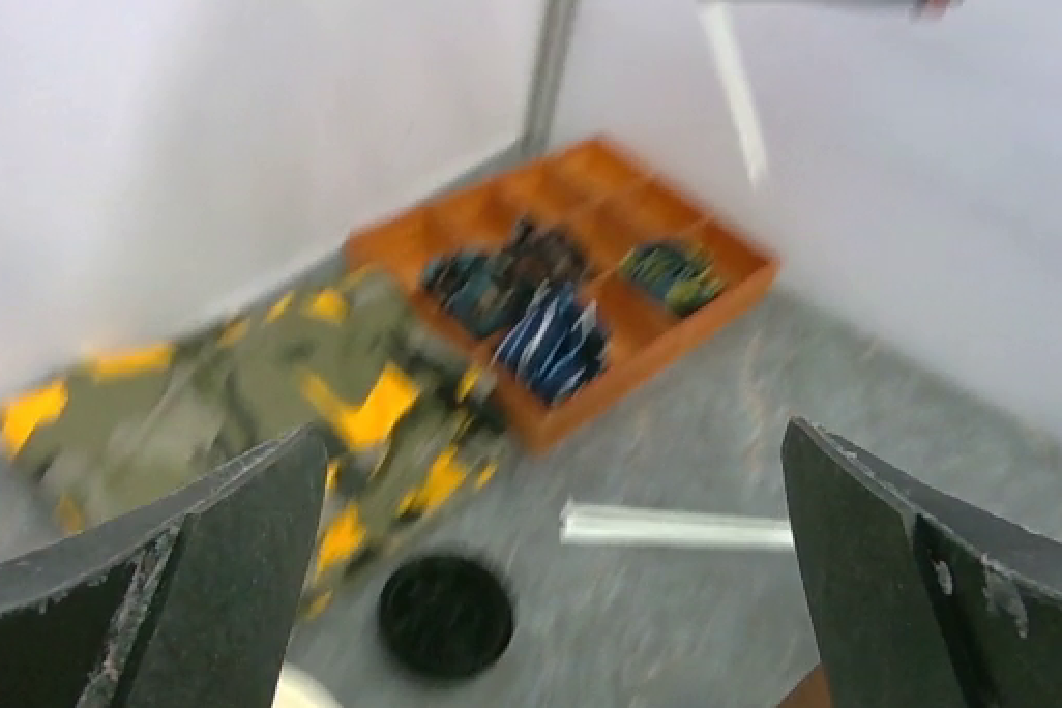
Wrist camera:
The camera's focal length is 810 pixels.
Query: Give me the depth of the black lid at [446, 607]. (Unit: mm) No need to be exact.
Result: 541
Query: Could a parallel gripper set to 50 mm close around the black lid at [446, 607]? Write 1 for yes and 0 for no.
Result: 0
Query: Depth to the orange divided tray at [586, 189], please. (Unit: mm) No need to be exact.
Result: 855
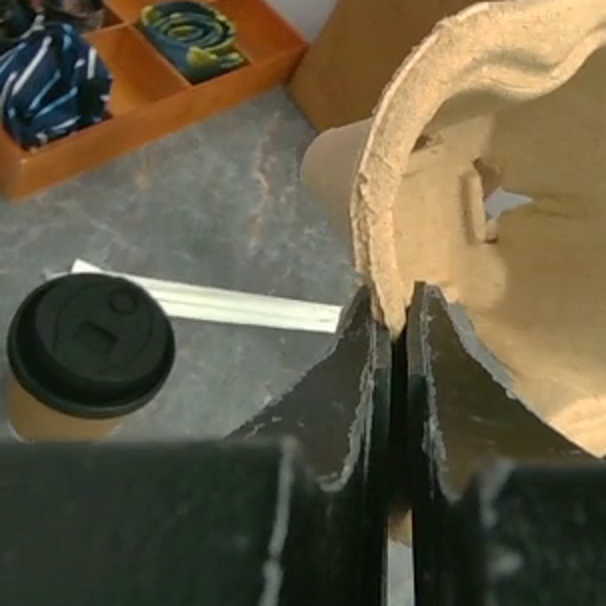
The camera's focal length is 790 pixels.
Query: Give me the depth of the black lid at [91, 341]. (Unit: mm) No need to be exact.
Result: 421
